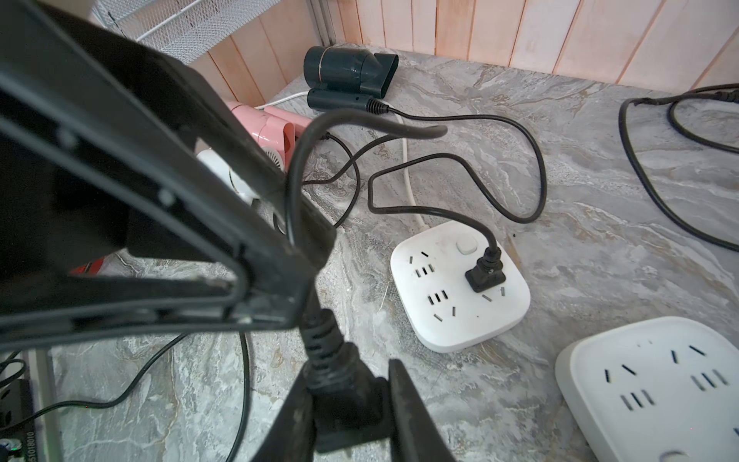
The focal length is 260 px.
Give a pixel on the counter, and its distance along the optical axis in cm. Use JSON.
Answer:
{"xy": [599, 180], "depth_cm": 26.8}

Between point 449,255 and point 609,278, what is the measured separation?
0.440 ft

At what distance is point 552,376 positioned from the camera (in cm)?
19.7

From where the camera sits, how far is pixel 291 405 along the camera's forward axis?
2.85 inches

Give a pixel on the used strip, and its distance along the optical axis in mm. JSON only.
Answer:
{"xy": [460, 332], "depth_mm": 201}

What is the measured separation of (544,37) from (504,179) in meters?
0.252

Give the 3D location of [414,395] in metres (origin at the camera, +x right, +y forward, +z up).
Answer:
(0.017, 0.074, -0.045)

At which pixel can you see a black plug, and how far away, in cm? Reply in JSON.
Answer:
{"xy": [347, 412], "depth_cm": 7.6}

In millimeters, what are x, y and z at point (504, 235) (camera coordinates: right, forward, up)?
(153, 263, -7)

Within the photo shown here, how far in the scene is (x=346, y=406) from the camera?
7.6 cm

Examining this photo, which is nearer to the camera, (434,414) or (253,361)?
(434,414)

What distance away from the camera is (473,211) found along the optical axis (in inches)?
11.25

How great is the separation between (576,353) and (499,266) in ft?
0.234

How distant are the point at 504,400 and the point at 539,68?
451 mm

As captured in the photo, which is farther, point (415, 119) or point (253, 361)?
point (415, 119)

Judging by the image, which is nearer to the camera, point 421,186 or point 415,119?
point 421,186

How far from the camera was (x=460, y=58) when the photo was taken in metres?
0.478

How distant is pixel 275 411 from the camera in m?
0.232

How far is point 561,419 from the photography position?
18.4cm

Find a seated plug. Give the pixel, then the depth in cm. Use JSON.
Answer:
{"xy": [484, 275], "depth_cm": 20.0}

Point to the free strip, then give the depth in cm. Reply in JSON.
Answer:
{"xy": [655, 432], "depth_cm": 15.0}

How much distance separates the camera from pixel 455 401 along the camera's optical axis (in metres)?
0.204
